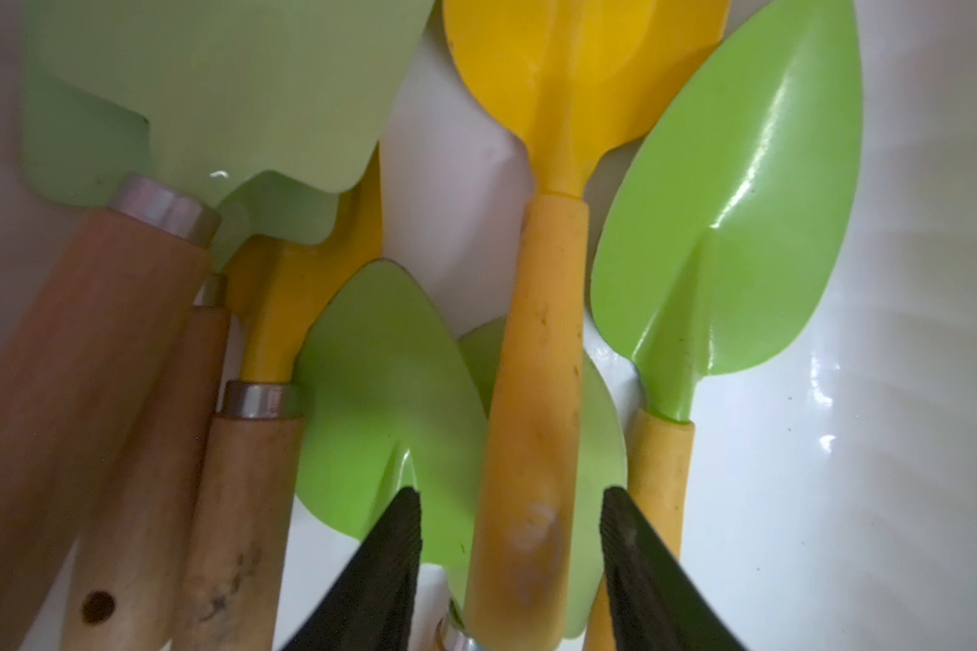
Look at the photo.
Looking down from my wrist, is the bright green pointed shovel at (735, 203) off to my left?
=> no
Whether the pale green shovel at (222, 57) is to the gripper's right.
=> no
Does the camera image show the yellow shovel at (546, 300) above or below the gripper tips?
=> above
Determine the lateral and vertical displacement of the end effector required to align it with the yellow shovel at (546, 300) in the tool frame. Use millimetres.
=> right: 9 mm, up: 40 mm
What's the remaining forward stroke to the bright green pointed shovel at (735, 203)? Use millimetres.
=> 41 mm
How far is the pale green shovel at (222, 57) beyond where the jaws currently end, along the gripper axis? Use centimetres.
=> 3.5 cm
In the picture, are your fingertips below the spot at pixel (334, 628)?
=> no
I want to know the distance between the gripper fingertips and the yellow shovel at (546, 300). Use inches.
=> 1.8 in
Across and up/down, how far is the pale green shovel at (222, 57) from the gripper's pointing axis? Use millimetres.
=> left: 60 mm, up: 88 mm
